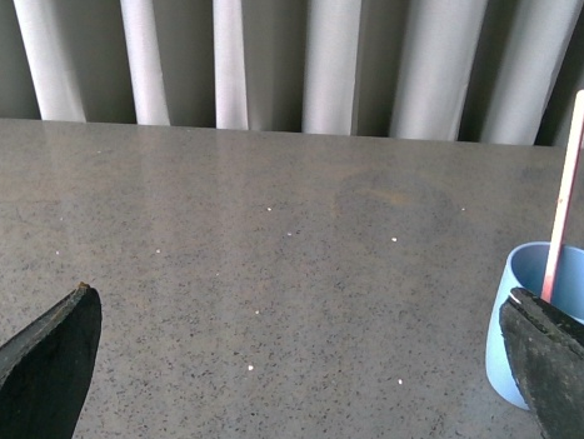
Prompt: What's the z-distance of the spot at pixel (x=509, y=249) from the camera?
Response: 20.9 inches

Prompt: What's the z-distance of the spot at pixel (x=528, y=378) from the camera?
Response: 3.8 inches

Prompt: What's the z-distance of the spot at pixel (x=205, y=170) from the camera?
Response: 25.1 inches

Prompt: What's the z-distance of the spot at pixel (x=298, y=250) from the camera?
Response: 20.0 inches

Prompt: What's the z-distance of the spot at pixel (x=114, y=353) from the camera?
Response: 15.2 inches

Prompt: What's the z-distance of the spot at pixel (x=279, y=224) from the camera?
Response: 21.5 inches

